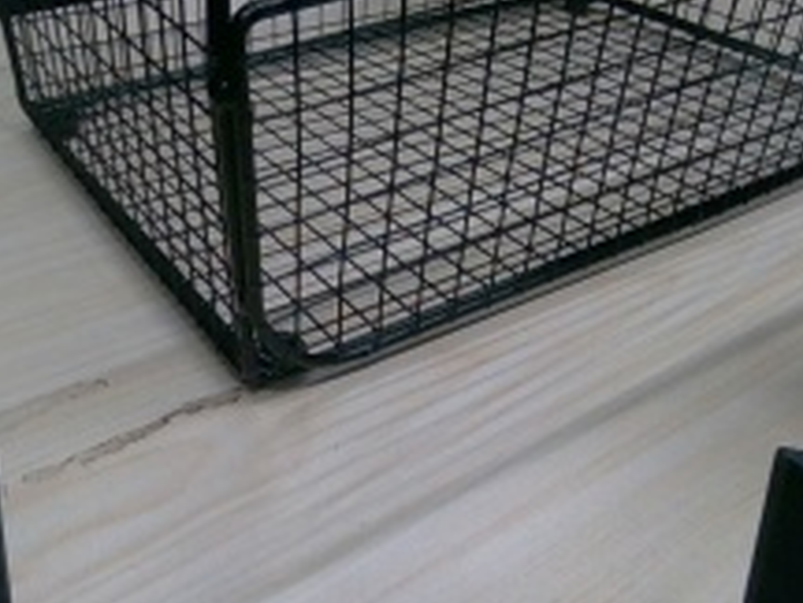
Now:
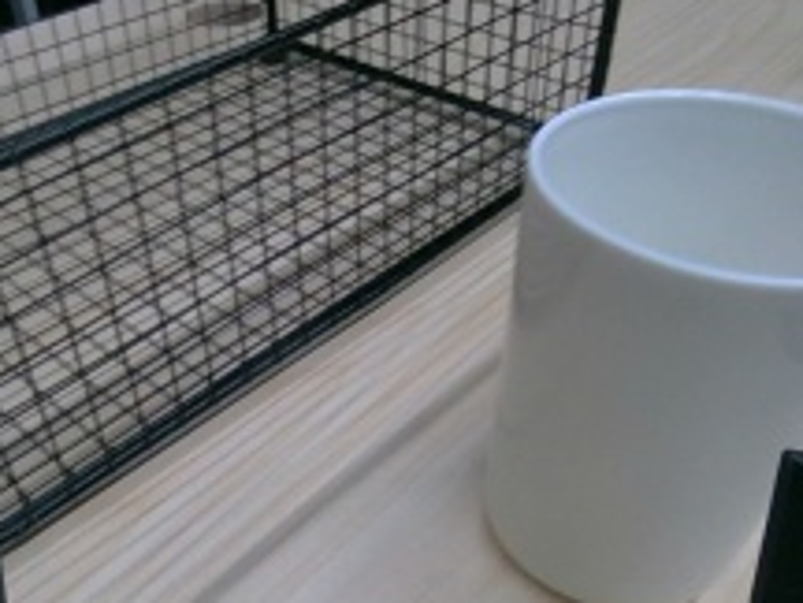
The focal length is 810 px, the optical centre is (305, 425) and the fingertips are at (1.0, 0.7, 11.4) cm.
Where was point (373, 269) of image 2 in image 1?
[701, 198]
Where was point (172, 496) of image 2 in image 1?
[506, 355]
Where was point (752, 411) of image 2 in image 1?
out of view
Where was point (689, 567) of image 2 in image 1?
out of view
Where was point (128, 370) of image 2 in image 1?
[464, 239]
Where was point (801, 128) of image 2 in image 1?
out of view
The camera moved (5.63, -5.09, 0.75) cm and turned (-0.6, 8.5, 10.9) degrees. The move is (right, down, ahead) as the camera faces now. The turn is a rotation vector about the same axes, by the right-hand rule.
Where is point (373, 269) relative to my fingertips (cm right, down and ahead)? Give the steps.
In image 1: (701, 198)
Lens distortion: small
Without the rotation = (701, 198) rotated by (0.6, -8.5, -10.9) degrees = (516, 145)
Shift in x = 516 - 373 = 143 px
Pixels from centre = 516 - 305 = 211 px
Depth = (focal length × move right - pixels from centre × move ahead) / shift = (810 × 5.63 - 211 × 0.75) / 143 = (4560.3 - 158.25) / 143 = 4402.05 / 143 = 30.8 cm
Right of the camera = (x - centre x) × depth / focal length = (373 - 305) × 30.8 / 810 = 2.6 cm
Down from the camera = (y - centre y) × depth / focal length = (269 - 425) × 30.8 / 810 = -5.9 cm
From the fingertips = (right, down, depth) - fingertips = (2.6, -5.9, 30.8) - (1.0, 0.7, 11.4) = (1.6, -6.6, 19.4) cm
Between the fingers? no
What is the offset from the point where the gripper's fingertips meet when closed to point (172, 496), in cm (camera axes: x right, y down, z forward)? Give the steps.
In image 1: (506, 355)
Lens distortion: small
Without the rotation = (506, 355) rotated by (0.6, -8.5, -10.9) degrees = (366, 324)
Shift in x = 366 - 172 = 194 px
Pixels from centre = 366 - 305 = 61 px
Depth = (focal length × move right - pixels from centre × move ahead) / shift = (810 × 5.63 - 61 × 0.75) / 194 = (4560.3 - 45.75) / 194 = 4514.55 / 194 = 23.3 cm
Right of the camera = (x - centre x) × depth / focal length = (172 - 305) × 23.3 / 810 = -3.8 cm
Down from the camera = (y - centre y) × depth / focal length = (496 - 425) × 23.3 / 810 = 2.0 cm
From the fingertips = (right, down, depth) - fingertips = (-3.8, 2.0, 23.3) - (1.0, 0.7, 11.4) = (-4.8, 1.3, 11.9) cm
Between the fingers? no
